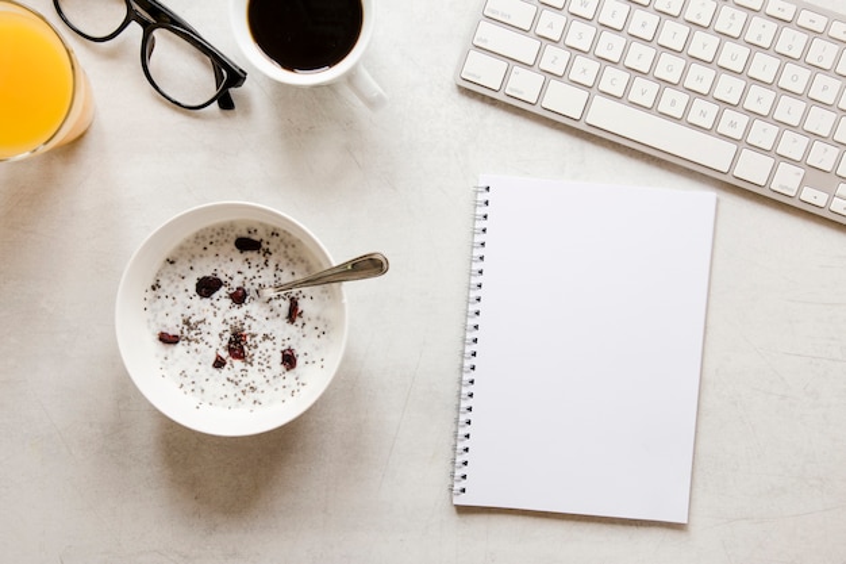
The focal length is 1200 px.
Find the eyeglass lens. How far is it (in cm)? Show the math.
Location: (180, 68)
Edges: (150, 34), (208, 99)
Apparent size = √((208 - 150)² + (99 - 34)²) = 87 px
Actual size ≈ 5.4 cm
Depth = focal length × actual size / apparent size = 1200 × 5.4 / 87 = 74.5 cm
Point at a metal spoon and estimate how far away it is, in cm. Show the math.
Location: (335, 275)
Edges: (258, 294), (387, 261)
Apparent size = √((387 - 258)² + (294 - 261)²) = 133 px
Actual size ≈ 7.3 cm
Depth = focal length × actual size / apparent size = 1200 × 7.3 / 133 = 65.9 cm
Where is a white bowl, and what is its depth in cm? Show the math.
Location: (158, 353)
Edges: (129, 264), (320, 394)
Apparent size = √((320 - 129)² + (394 - 264)²) = 231 px
Actual size ≈ 13.8 cm
Depth = focal length × actual size / apparent size = 1200 × 13.8 / 231 = 71.7 cm
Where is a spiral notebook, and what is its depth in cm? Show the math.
Location: (583, 349)
Edges: (566, 511), (599, 187)
Apparent size = √((599 - 566)² + (511 - 187)²) = 326 px
Actual size ≈ 20.5 cm
Depth = focal length × actual size / apparent size = 1200 × 20.5 / 326 = 75.5 cm
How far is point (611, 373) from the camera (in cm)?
75.6
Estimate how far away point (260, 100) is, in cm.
75.1
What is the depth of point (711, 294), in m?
0.760
